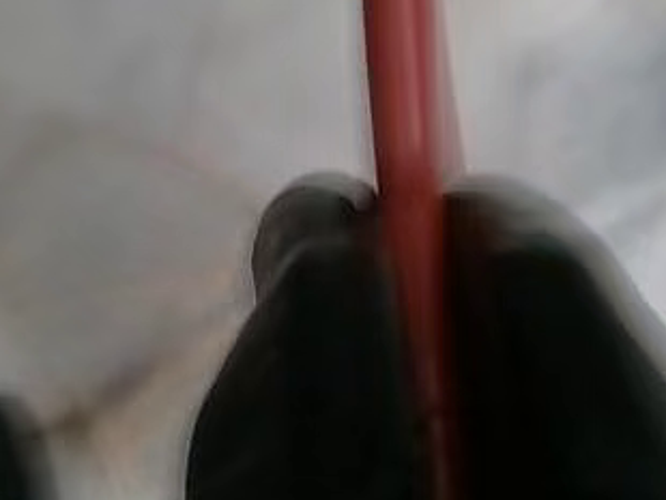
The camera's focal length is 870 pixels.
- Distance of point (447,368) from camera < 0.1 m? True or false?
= true
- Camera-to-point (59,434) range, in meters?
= 0.620
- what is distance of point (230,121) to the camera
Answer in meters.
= 0.625
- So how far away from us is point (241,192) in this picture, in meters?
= 0.621
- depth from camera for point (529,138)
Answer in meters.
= 0.653
